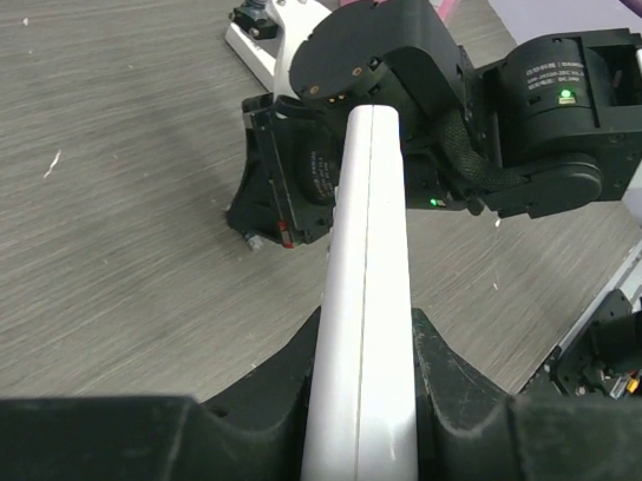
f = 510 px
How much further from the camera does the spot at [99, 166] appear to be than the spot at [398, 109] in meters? 0.168
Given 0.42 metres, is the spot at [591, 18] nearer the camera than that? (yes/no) no
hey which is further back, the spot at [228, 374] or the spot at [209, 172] spot at [209, 172]
